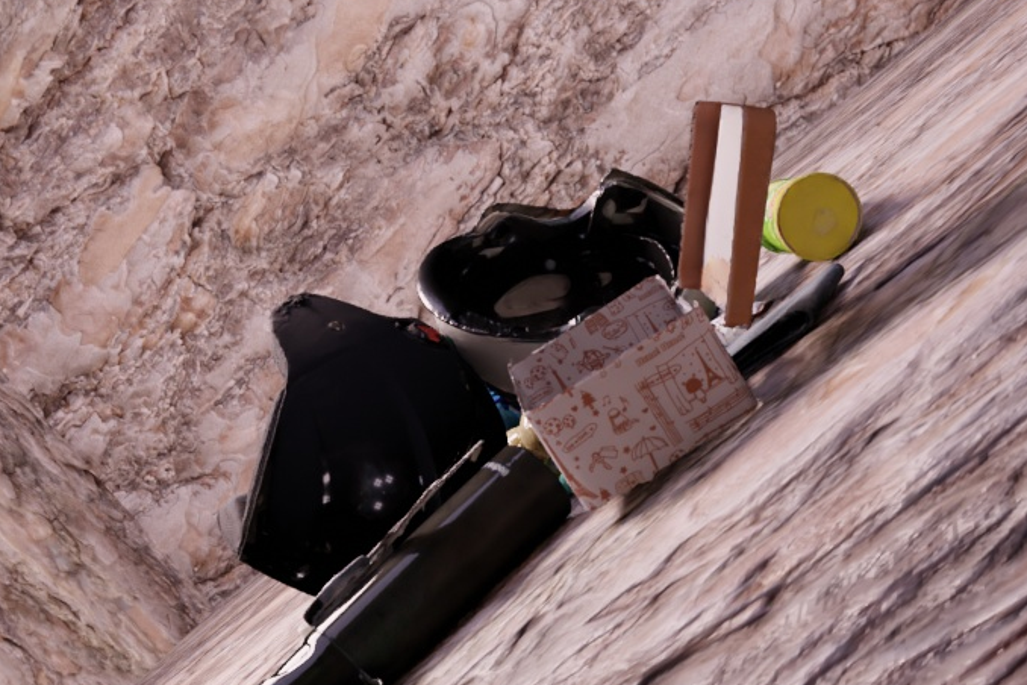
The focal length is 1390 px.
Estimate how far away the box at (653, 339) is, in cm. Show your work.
Endpoints: (774, 117), (544, 451)
Actual size ≈ 26.3 cm
Size in pixels = √((774 - 544)² + (451 - 117)²) = 406 px
Depth = focal length × actual size / size in pixels = 1390 × 26.3 / 406 = 90.0 cm
